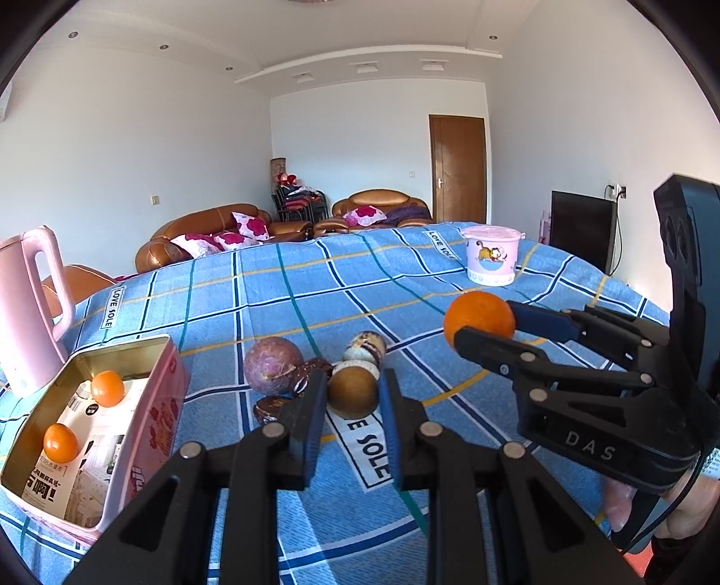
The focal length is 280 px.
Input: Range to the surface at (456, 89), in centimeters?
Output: 301.9 cm
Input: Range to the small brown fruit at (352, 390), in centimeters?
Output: 11.8 cm
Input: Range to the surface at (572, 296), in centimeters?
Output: 31.4 cm
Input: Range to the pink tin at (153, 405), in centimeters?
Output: 14.7 cm
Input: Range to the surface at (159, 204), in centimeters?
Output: 210.4 cm
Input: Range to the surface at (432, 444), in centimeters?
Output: 7.1 cm
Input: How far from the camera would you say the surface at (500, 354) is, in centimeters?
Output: 11.7 cm
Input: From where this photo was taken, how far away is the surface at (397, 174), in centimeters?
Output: 380.4 cm
